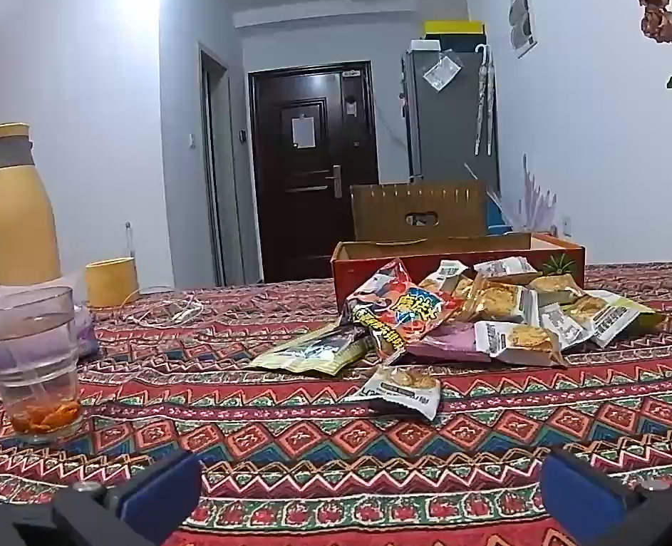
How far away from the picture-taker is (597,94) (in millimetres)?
1660

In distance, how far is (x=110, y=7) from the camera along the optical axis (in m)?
2.793

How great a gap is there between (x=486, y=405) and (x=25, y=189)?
25.12 inches

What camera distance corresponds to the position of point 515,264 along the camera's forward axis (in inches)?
21.78

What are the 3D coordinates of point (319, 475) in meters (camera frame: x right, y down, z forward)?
(-0.010, 0.115, 0.289)

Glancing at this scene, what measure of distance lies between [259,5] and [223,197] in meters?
1.867

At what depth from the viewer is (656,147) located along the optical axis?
1.292 m

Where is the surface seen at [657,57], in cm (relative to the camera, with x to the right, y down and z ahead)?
(87.4, -62.7, 120.1)

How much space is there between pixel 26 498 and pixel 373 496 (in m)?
0.213

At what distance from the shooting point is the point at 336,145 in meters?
5.037

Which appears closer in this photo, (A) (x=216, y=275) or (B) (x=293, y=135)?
(A) (x=216, y=275)

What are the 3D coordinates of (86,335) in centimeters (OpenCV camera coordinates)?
(-28.7, 6.6, 56.1)

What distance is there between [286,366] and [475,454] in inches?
8.48

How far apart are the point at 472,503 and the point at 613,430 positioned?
123 millimetres

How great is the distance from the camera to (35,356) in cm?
34.2

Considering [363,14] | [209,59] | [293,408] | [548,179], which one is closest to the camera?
[293,408]

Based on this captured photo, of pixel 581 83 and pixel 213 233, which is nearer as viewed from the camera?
pixel 581 83

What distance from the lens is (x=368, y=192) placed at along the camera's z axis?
154.3cm

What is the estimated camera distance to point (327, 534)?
0.229 m

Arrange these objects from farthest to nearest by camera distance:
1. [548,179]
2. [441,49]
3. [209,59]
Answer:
[209,59] → [441,49] → [548,179]

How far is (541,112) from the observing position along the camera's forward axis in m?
2.320

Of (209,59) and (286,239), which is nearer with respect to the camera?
(209,59)

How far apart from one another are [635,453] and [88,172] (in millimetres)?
3246
